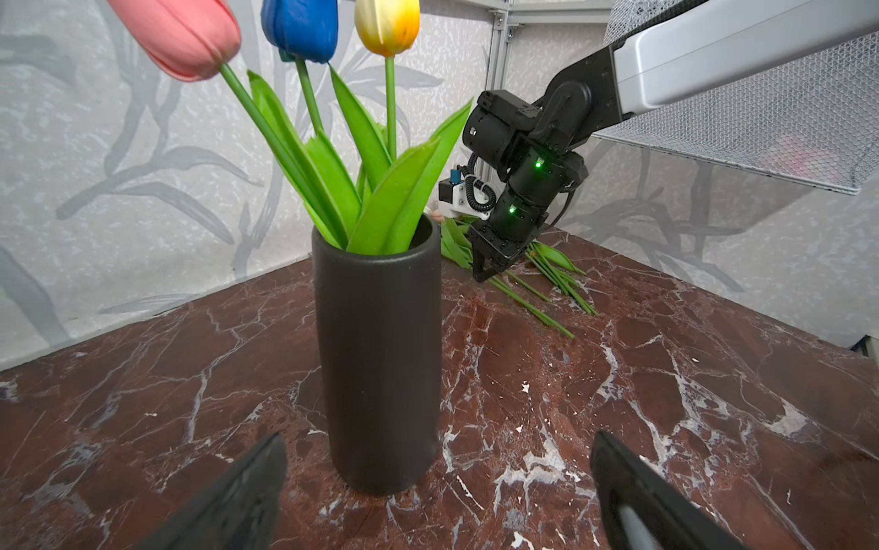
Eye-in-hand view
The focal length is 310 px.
If the wrist camera were remounted upside down, on which side of the gripper would the blue tulip @ x=300, y=24 show up in its photos, left or right?
right

Suppose the robot spins its wrist half a turn around the camera's viewing axis. Would the pink tulip @ x=187, y=35 then appear right or left of the black vase?
right

If the robot grabbed at the view's centre and missed the pink tulip @ x=187, y=35, on which side of the pink tulip @ x=187, y=35 did that attempt land, left or right?
right

If x were measured leftward from the right edge, which of the blue tulip @ x=300, y=24 and the image centre would have the higher x, the centre or the object?
the object

